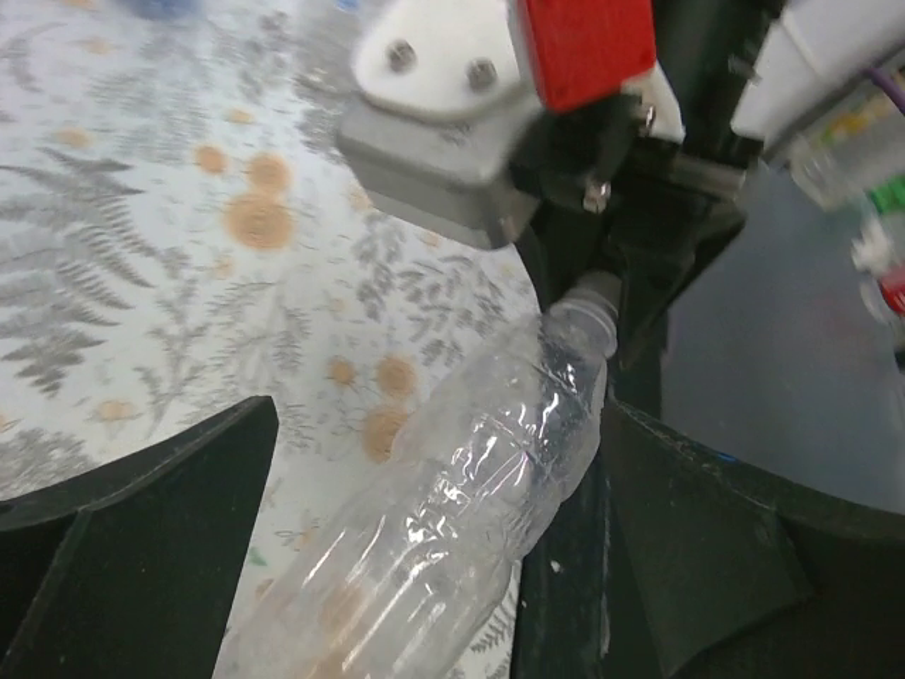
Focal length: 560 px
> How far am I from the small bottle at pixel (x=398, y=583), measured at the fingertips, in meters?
approx 0.073 m
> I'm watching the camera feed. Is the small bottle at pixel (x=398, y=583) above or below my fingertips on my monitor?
below
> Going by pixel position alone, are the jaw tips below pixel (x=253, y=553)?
no
